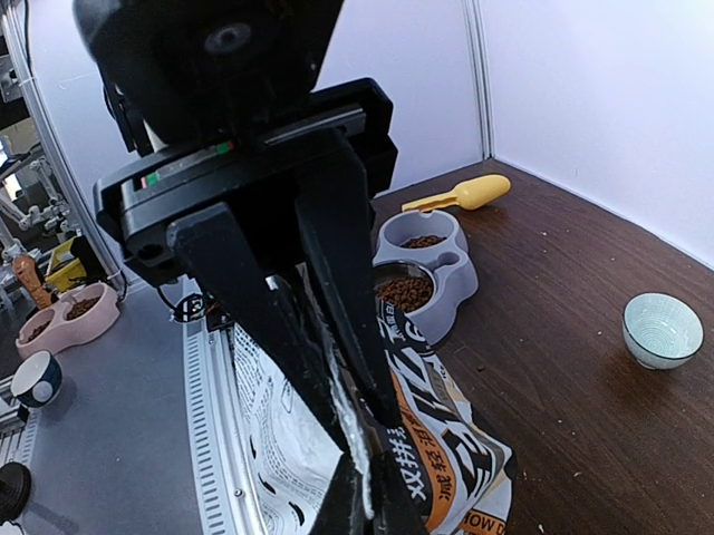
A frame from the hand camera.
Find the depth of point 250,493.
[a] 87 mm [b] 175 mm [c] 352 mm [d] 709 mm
c
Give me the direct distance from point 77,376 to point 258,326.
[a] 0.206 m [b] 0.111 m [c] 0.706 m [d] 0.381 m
c
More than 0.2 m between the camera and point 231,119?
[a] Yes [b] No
b
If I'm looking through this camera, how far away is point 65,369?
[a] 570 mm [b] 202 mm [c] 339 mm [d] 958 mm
a
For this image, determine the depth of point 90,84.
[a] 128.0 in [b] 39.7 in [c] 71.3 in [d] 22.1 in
d
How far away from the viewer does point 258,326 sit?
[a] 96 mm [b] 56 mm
a
